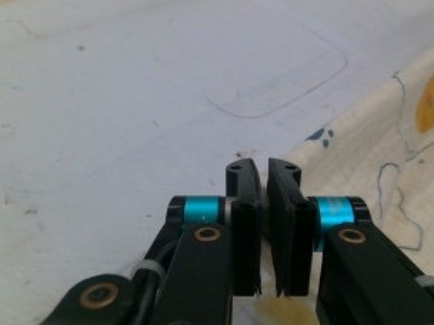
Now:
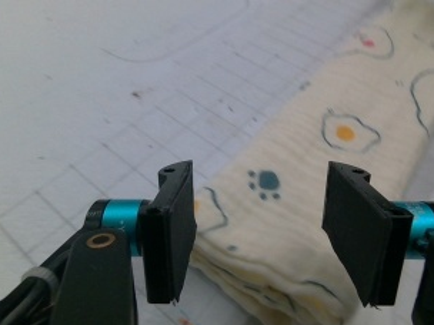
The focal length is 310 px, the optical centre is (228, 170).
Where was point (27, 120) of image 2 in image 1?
[136, 170]
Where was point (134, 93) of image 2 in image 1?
[238, 153]
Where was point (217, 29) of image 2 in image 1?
[316, 88]
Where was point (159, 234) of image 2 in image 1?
on the gripper
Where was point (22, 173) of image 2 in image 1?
[131, 230]
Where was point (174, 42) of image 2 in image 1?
[275, 98]
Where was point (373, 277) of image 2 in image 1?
on the gripper
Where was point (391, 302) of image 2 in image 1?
on the gripper
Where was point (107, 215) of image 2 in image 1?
on the gripper
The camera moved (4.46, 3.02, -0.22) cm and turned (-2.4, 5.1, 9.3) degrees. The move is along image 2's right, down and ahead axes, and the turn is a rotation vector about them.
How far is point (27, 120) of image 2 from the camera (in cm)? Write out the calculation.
Same point in image 1: (136, 170)
Lens distortion: small
Without the rotation = (136, 170) rotated by (2.4, -5.1, -9.3) degrees = (105, 174)
Parallax in x = 105 - 27 = 78 px
Pixels from centre = 105 - 228 = -123 px
Depth = (focal length * move right - pixels from centre * move ahead) / parallax = (310 * 4.46 - (-123) * (-0.22)) / 78 = (1382.6 - 27.06) / 78 = 1355.54 / 78 = 17.4 cm
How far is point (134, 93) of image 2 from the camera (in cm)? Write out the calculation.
Same point in image 1: (238, 153)
Lens distortion: small
Without the rotation = (238, 153) rotated by (2.4, -5.1, -9.3) degrees = (207, 141)
Parallax in x = 207 - 134 = 73 px
Pixels from centre = 207 - 228 = -21 px
Depth = (focal length * move right - pixels from centre * move ahead) / parallax = (310 * 4.46 - (-21) * (-0.22)) / 73 = (1382.6 - 4.62) / 73 = 1377.98 / 73 = 18.9 cm
